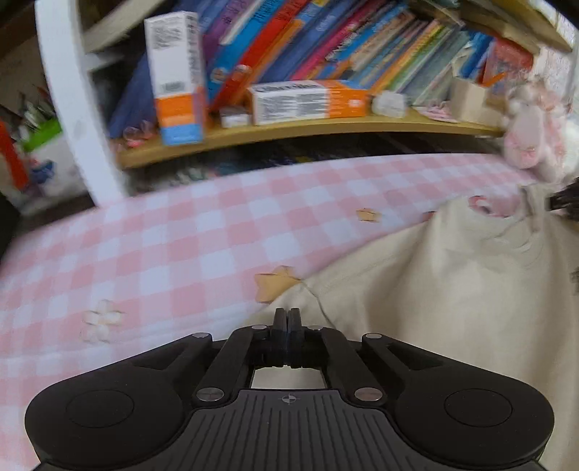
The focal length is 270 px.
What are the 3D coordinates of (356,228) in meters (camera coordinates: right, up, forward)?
(0.059, 0.018, 0.234)

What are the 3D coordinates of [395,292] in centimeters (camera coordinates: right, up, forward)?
(7.7, -3.2, 18.4)

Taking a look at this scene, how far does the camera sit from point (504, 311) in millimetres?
169

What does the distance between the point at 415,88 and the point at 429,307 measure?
1.213 ft

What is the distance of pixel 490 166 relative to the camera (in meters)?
0.341

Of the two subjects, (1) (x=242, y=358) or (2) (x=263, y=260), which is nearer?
(1) (x=242, y=358)

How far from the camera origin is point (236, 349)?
0.280ft

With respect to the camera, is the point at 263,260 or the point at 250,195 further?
the point at 250,195

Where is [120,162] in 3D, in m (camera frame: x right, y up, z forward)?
(-0.195, 0.099, 0.255)

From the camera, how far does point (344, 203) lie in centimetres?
25.7

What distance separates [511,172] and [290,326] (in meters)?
0.476

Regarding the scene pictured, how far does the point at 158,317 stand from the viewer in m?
0.175

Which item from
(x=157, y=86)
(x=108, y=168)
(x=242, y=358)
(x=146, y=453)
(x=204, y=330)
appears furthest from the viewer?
(x=108, y=168)

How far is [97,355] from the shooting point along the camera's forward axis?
0.489ft

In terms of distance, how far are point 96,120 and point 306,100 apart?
0.237 m

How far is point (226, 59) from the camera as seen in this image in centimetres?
26.3

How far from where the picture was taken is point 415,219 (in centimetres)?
24.2

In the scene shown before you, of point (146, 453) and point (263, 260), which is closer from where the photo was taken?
point (146, 453)

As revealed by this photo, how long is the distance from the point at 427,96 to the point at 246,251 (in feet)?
1.322

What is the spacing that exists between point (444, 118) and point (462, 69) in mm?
124

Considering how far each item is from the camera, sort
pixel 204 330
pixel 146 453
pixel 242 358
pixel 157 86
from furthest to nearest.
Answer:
pixel 157 86, pixel 204 330, pixel 242 358, pixel 146 453

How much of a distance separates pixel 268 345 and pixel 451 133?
1.588 feet

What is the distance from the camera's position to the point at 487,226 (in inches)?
9.29
